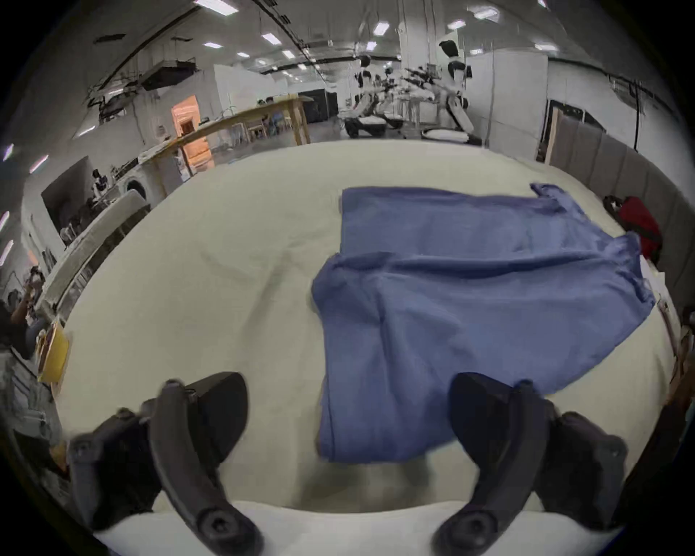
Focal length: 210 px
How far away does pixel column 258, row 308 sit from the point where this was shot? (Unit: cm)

18.5 centimetres

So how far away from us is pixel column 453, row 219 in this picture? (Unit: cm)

25.7 centimetres

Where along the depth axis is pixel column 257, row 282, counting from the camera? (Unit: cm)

21.0 centimetres

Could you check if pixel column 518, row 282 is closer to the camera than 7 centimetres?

nope

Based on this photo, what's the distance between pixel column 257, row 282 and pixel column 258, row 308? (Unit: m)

0.036 metres

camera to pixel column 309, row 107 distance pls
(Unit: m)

5.693 metres

